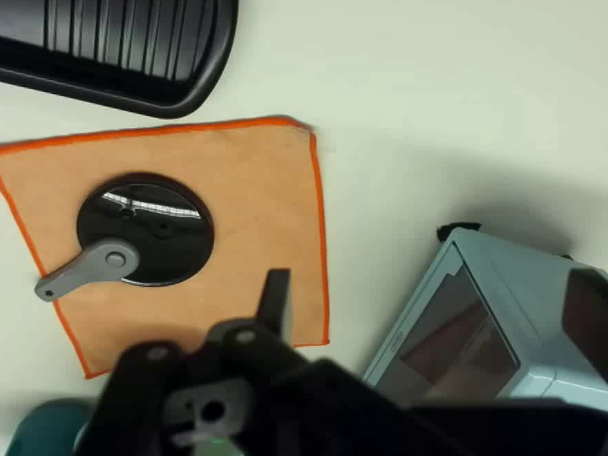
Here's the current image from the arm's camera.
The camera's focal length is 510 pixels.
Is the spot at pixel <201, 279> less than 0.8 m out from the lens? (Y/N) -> Y
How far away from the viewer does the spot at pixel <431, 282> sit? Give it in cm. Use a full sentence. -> Looking through the camera, the spot at pixel <431, 282> is about 49.1 cm away.
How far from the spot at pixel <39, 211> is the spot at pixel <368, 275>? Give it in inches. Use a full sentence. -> The spot at pixel <39, 211> lies at a distance from the spot at pixel <368, 275> of about 12.6 in.
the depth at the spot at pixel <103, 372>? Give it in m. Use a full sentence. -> In this image, the depth of the spot at pixel <103, 372> is roughly 0.577 m.
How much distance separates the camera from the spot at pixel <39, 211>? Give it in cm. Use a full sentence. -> From the viewpoint of this photo, the spot at pixel <39, 211> is 46.4 cm away.
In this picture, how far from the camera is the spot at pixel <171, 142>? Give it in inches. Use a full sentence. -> The estimated depth of the spot at pixel <171, 142> from the camera is 17.2 in.
